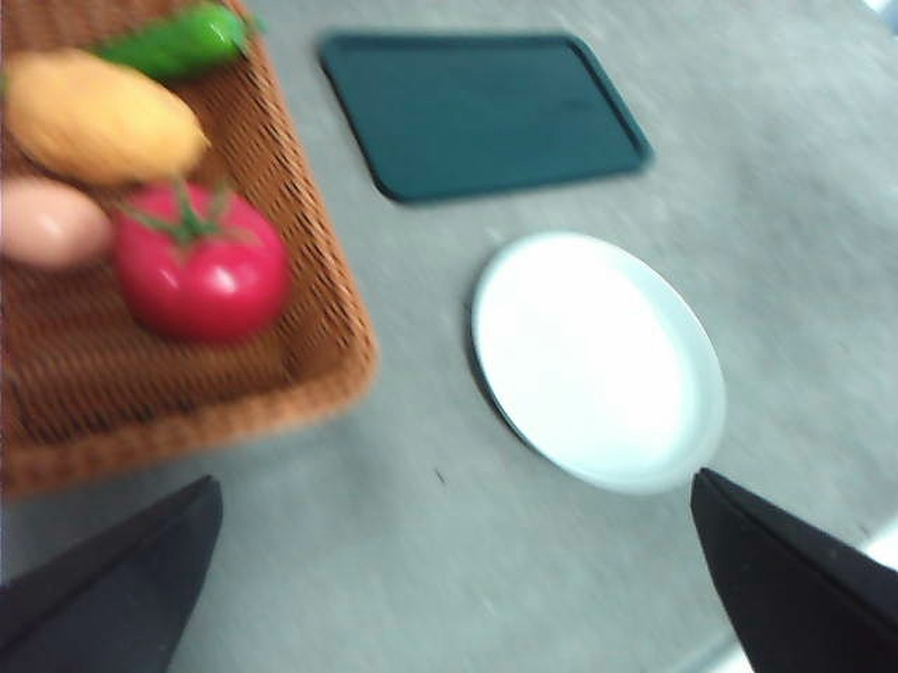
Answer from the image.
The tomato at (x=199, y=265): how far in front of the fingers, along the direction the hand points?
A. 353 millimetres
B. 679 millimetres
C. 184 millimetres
C
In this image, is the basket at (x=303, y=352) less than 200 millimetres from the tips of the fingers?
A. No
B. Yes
A
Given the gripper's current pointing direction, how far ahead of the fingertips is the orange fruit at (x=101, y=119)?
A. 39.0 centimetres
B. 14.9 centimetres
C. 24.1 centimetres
C
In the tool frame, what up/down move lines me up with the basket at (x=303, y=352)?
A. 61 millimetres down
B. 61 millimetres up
A
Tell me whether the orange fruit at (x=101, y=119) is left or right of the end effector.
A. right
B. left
B
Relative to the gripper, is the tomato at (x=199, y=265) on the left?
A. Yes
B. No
A
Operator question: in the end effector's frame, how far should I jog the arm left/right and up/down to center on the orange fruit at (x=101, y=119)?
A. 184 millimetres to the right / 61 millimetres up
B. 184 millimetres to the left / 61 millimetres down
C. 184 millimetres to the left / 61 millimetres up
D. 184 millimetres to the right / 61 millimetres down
C
